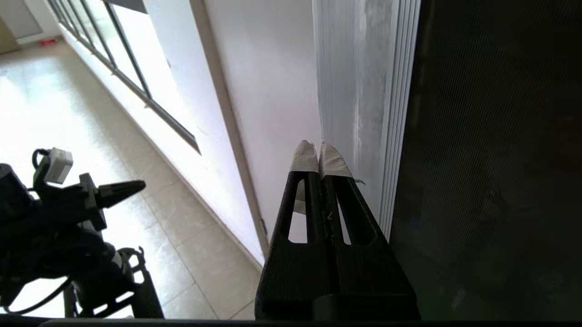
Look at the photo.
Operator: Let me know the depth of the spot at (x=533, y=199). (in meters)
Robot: 0.273 meters
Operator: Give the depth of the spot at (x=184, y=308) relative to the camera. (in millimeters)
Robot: 1493 millimeters
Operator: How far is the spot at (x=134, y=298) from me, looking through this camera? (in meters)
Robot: 0.596 meters
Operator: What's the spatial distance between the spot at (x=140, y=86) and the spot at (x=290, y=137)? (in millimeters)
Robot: 2411 millimeters
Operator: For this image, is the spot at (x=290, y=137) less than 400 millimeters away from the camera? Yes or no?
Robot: No
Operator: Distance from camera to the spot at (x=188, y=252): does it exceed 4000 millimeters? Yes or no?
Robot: No
